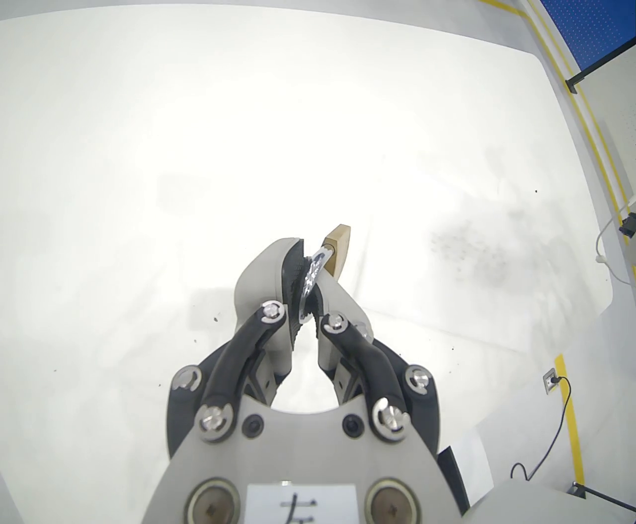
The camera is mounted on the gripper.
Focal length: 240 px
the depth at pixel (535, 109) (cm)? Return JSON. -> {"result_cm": 44.1}
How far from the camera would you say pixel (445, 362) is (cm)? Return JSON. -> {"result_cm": 30.1}
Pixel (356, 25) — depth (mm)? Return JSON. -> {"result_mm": 326}
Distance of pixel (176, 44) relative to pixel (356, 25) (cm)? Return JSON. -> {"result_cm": 25.3}
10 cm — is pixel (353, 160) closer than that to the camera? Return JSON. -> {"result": false}
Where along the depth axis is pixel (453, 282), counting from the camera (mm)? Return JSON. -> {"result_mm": 312}
